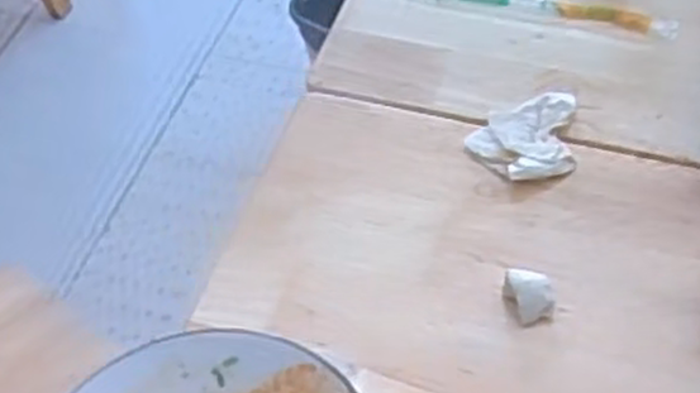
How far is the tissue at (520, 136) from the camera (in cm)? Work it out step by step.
Endpoints: (465, 150), (570, 150)
True size ≈ 8.3 cm
Size in pixels = 570 − 465 = 105 px
Focal length ≈ 980 px
Distance = focal length × true size ÷ size in pixels = 980 × 8.3 ÷ 105 = 77.5 cm
